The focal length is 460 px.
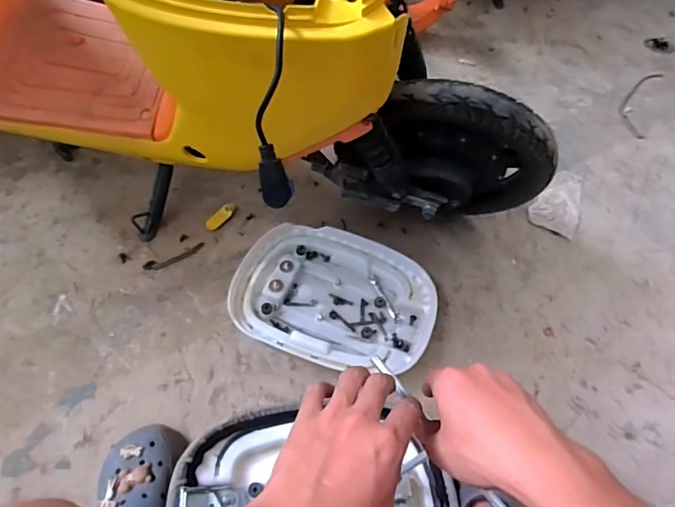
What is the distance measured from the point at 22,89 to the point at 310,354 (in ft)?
2.191

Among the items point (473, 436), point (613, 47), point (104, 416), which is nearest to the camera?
point (473, 436)

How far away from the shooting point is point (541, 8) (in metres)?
1.504

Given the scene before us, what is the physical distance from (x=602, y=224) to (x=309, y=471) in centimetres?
95.1

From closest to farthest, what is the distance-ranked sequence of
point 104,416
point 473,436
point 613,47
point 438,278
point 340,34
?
1. point 473,436
2. point 340,34
3. point 104,416
4. point 438,278
5. point 613,47

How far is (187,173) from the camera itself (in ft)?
3.288

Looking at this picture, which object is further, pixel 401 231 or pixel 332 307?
pixel 401 231

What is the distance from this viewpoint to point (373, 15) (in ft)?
1.361

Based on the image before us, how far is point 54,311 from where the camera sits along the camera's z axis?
0.808m

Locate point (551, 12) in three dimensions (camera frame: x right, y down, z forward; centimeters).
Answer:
(69.6, -78.1, 149.1)

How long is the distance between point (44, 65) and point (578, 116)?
119.5cm

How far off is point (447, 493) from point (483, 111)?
0.525 metres

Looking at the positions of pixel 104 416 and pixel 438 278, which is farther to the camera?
pixel 438 278

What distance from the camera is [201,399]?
0.743 meters

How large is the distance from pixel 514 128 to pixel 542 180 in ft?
0.467

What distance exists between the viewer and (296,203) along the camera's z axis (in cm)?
97.7

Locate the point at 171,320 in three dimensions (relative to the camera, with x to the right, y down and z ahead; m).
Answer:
(-0.294, 0.118, 0.813)

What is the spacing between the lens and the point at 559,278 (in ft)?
2.993

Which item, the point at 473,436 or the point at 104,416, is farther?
the point at 104,416

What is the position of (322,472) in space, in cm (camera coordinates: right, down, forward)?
(-0.9, 13.0, 27.4)

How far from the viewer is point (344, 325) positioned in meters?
0.820

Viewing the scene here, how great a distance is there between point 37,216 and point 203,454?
0.611 meters

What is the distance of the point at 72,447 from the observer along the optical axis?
2.248ft
